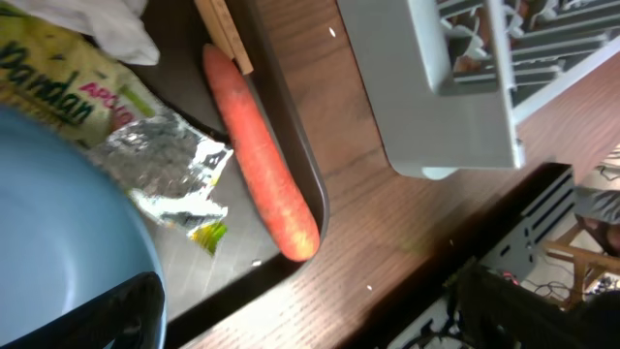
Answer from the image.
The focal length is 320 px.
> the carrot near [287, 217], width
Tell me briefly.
Just about 22 millimeters.
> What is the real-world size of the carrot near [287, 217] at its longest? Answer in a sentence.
I make the carrot near [287, 217] about 133 millimeters.
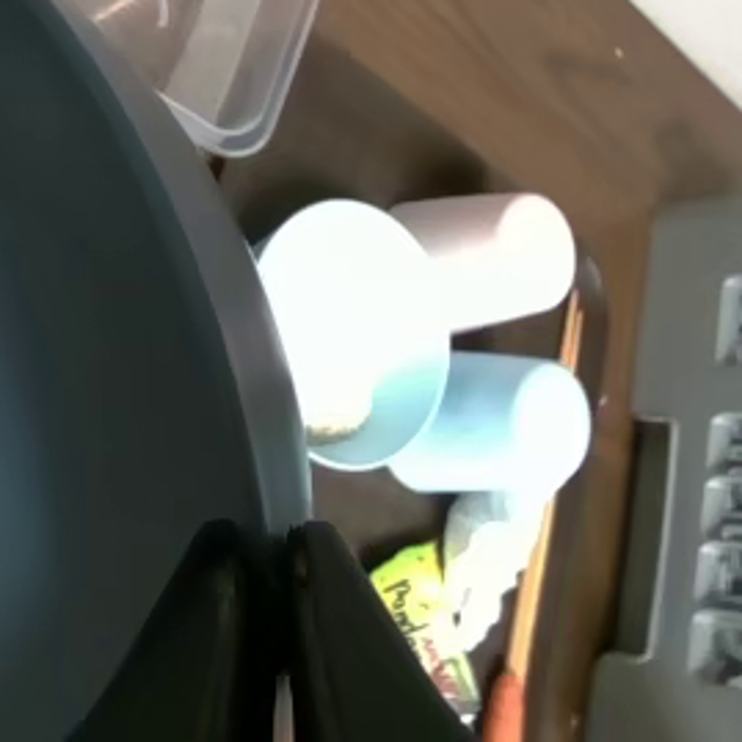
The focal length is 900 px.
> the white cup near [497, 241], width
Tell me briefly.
Just about 69 millimeters.
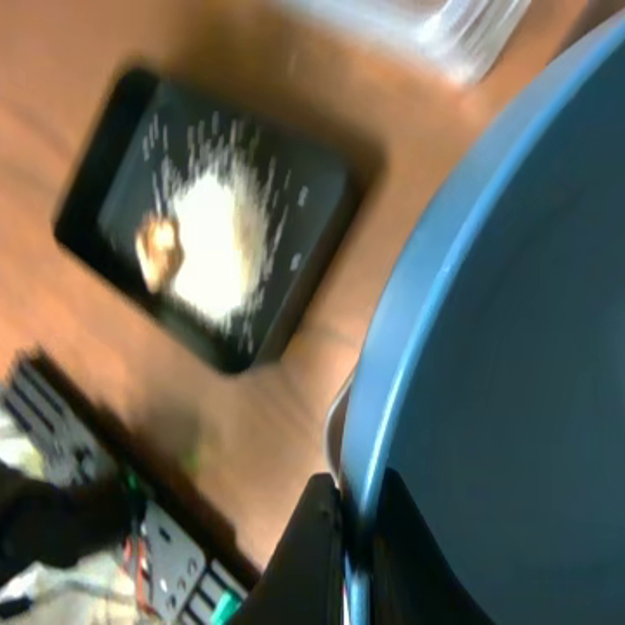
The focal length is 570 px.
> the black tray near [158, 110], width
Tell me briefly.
Just about 191 millimeters.
